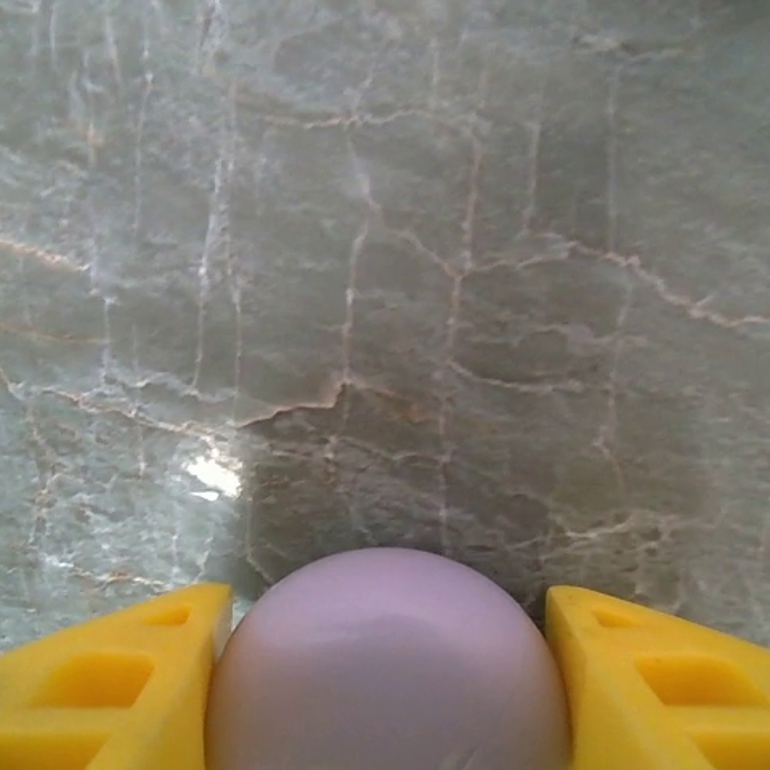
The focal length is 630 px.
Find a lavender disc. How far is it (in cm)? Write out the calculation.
Position in the image: (389, 660)
Opposite edges: (222, 659), (552, 659)
Apparent size = 552 − 222 = 330 px
Real size ≈ 4.1 cm
Depth = focal length × real size ÷ apparent size = 630 × 4.1 ÷ 330 = 7.8 cm
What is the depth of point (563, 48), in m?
0.07
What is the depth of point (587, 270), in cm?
8.1
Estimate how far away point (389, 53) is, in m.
0.08
